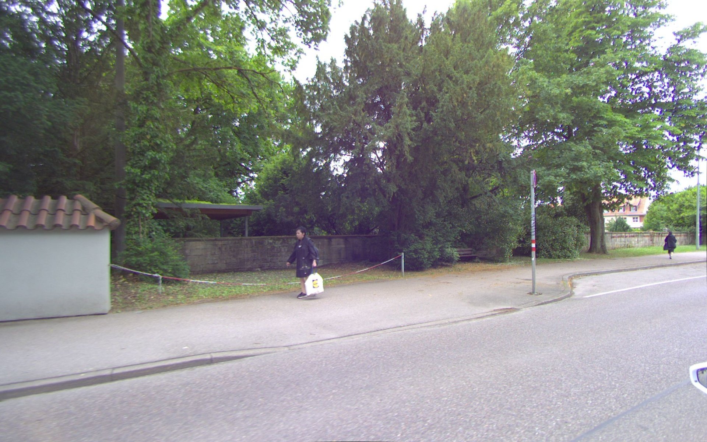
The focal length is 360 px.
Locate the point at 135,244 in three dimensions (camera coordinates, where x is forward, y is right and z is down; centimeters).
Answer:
(958, -583, 51)

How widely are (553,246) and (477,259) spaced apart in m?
5.62

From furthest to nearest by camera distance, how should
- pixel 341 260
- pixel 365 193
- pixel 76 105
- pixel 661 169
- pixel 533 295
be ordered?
pixel 661 169 → pixel 341 260 → pixel 365 193 → pixel 533 295 → pixel 76 105

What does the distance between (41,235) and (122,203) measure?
5.87 m

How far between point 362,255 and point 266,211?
4657mm

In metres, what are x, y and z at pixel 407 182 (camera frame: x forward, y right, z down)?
(12.53, 1.78, -1.38)

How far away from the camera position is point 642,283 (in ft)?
33.7

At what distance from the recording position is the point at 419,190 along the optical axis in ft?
51.3

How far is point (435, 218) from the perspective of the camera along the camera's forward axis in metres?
15.0

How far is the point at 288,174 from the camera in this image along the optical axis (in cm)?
1532

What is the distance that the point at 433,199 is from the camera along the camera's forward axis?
14.5m

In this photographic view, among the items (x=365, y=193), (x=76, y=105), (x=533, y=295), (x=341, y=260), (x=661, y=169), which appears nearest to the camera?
(x=76, y=105)

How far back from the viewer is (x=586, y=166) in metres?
16.7

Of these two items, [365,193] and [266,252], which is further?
[266,252]

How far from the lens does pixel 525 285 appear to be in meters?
9.65

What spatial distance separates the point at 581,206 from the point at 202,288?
2543 centimetres

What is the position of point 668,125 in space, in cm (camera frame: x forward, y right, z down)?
(1831, 1578, -476)

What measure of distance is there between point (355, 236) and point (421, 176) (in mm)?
4313

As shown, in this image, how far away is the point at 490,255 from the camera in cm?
1868

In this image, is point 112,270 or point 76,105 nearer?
point 76,105

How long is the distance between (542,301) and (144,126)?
1061 cm

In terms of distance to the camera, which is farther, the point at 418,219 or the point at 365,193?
the point at 418,219

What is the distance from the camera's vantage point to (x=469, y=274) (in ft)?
39.2
